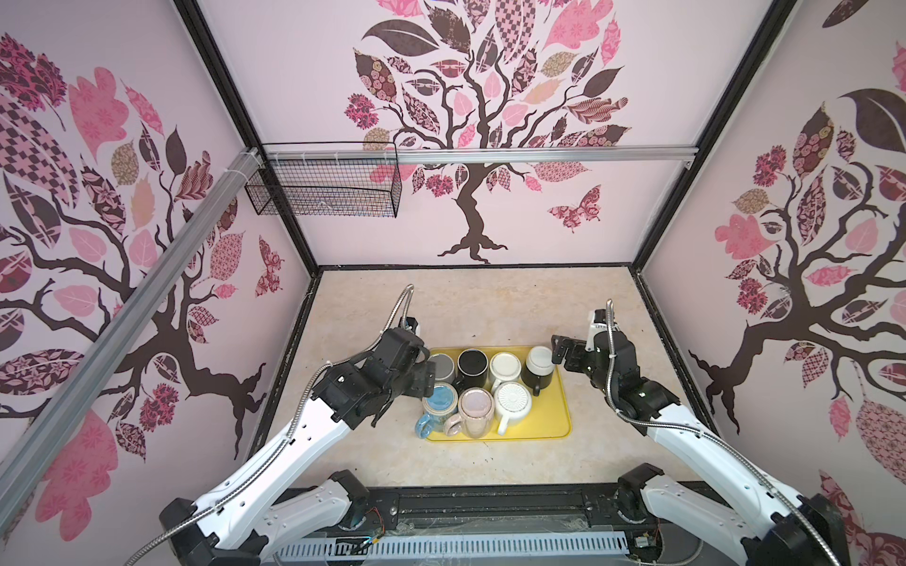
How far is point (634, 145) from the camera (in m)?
0.949
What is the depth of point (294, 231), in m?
1.104
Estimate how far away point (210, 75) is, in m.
0.760
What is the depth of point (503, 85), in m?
0.831
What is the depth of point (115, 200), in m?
0.558
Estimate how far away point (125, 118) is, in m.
0.574
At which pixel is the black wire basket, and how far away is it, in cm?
(290, 178), 96.6 cm
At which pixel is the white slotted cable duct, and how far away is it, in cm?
(429, 545), 71.6 cm
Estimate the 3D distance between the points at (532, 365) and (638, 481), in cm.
32.7
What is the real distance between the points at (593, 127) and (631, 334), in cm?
61.2
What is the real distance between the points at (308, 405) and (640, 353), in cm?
93.6
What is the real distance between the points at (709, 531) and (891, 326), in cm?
43.8
